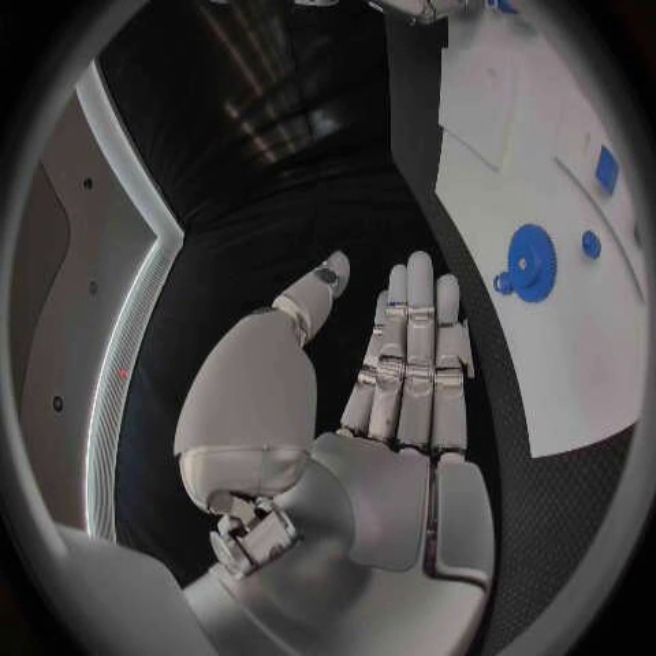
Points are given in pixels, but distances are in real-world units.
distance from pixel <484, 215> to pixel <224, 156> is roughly 139.8 centimeters
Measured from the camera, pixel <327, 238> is 83.0 centimeters away.
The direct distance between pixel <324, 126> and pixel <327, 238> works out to 63.0 centimeters.
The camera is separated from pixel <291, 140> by 91.4 centimeters.
